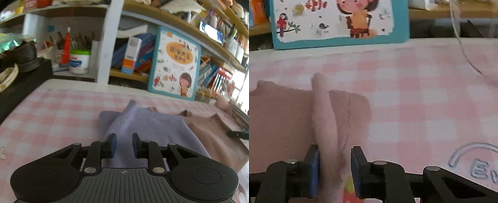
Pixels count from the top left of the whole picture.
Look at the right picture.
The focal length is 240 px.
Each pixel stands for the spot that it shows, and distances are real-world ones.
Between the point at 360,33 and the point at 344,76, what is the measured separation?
10.6cm

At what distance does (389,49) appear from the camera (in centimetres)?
35.4

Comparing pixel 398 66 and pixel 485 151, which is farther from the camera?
pixel 398 66

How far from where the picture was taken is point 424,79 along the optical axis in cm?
27.7

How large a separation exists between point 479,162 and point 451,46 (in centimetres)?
21.5

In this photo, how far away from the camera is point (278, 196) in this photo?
0.07 metres

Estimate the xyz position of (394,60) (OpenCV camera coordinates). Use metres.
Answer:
(0.029, -0.055, 0.325)

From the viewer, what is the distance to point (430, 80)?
0.897ft

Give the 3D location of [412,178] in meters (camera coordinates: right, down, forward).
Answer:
(0.016, 0.030, 0.091)

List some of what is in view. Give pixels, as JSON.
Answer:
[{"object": "dusty pink garment", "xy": [261, 125]}]

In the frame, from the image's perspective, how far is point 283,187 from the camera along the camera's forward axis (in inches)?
2.78

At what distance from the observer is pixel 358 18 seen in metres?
0.37

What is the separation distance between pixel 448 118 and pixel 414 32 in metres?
0.23

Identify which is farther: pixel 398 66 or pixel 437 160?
pixel 398 66

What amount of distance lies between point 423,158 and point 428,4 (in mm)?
276

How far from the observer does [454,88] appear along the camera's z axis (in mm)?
255

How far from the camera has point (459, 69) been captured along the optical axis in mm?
286

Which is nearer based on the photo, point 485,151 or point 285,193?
point 285,193
